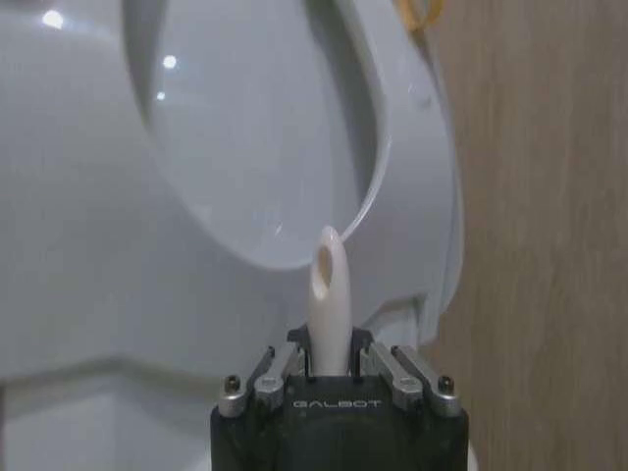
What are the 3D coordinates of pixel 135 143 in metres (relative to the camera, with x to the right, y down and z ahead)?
(-0.094, -0.038, 0.165)

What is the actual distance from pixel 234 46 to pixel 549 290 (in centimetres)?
54.7

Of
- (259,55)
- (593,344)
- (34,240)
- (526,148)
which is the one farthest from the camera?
(526,148)

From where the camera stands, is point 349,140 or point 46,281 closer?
point 46,281

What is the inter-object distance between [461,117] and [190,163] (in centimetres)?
58.0

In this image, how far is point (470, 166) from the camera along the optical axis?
0.631m

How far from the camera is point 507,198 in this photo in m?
0.572

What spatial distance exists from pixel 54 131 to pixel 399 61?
0.272m

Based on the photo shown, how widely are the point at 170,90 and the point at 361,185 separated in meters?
0.182

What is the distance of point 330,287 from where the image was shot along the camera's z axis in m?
0.178

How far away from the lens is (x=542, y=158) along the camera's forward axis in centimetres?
52.6

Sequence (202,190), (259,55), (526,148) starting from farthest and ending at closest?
(526,148)
(259,55)
(202,190)

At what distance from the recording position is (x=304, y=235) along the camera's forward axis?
0.296 m

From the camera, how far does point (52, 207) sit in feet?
0.461

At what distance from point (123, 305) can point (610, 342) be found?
1.979ft

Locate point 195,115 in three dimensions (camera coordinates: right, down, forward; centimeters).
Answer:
(-10.0, -7.8, 26.3)

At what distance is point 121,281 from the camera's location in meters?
0.156

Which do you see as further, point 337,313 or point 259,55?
point 259,55

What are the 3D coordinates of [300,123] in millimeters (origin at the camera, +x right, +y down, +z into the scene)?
(-16, -89, 319)

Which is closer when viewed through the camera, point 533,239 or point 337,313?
point 337,313

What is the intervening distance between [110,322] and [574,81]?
0.639 metres

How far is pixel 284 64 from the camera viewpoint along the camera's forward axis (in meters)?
0.322

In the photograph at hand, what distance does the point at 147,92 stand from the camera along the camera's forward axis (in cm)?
23.7
